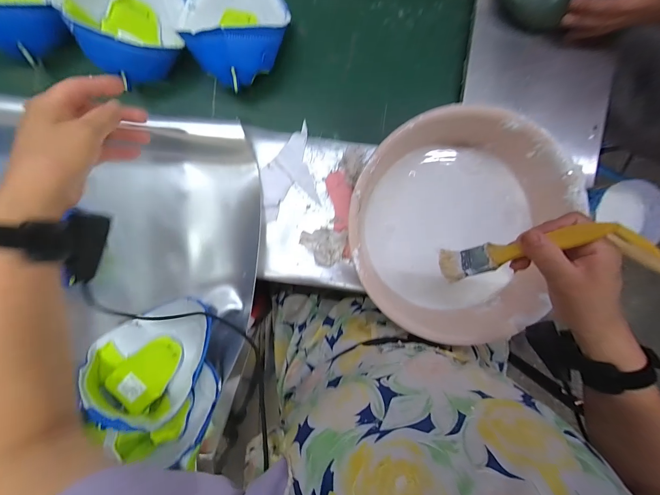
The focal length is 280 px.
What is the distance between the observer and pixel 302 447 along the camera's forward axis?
0.241 metres

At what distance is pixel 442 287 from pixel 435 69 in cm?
37.8

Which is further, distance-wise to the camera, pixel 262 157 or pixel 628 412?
pixel 262 157

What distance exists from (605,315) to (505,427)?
135 mm

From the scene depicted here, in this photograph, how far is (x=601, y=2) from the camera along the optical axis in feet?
1.336

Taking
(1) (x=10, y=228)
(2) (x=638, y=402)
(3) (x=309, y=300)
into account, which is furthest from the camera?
(3) (x=309, y=300)

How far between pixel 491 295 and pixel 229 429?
48.0 cm

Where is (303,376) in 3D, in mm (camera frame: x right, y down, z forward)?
(-44, 217, 479)

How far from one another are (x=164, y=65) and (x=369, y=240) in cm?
44.6

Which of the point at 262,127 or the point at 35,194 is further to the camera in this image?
the point at 262,127

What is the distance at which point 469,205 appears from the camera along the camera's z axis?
0.460 meters

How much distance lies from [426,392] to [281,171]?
386 millimetres

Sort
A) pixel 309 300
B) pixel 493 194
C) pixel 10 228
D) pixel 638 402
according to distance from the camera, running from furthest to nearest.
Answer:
pixel 309 300, pixel 493 194, pixel 638 402, pixel 10 228

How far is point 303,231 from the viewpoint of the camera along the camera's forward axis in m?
0.491

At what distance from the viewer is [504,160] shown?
0.426m

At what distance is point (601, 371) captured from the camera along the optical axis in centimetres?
28.9

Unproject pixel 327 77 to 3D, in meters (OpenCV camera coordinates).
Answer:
(-0.005, -0.316, 0.528)

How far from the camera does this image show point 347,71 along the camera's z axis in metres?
0.516

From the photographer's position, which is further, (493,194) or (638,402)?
(493,194)

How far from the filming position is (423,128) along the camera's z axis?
372 mm

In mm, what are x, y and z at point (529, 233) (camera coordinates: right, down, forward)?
(196, -14, 278)

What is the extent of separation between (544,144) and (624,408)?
12.02 inches

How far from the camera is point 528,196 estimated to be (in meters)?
0.435
